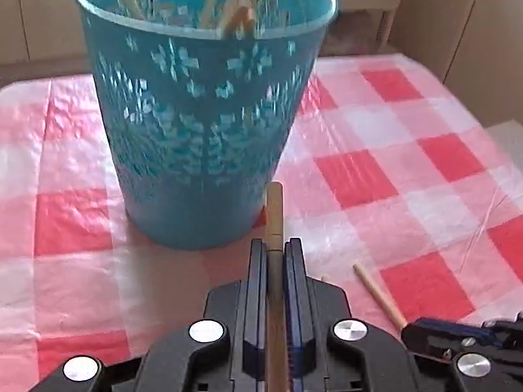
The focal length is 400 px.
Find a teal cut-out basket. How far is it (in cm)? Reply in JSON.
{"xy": [196, 109], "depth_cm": 16.7}
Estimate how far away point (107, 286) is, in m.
0.22
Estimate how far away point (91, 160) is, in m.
0.29
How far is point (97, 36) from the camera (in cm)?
15.6
